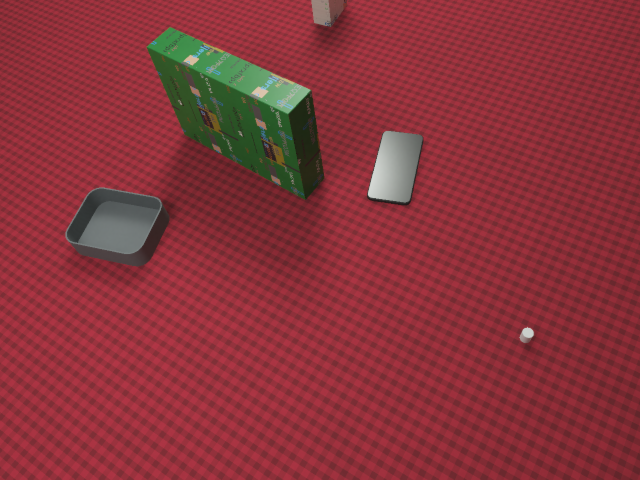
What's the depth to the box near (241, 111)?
89.9cm
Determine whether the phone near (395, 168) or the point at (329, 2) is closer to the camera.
the phone near (395, 168)
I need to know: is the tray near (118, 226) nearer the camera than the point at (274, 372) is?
no
